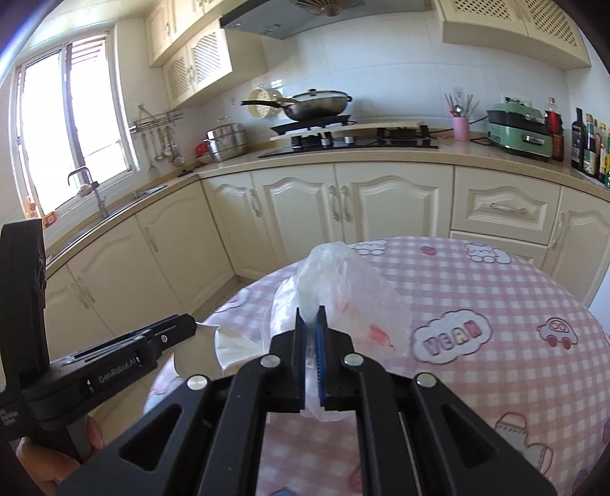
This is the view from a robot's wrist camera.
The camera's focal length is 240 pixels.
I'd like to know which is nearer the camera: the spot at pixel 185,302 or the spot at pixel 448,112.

The spot at pixel 448,112.

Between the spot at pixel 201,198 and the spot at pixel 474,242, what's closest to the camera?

The spot at pixel 474,242.

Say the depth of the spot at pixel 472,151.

Approx. 0.57 meters.

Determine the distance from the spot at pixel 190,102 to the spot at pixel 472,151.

Approx. 1.79 meters.

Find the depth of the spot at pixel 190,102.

Approx. 1.33 meters.

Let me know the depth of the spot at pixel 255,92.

Approx. 1.27 meters.

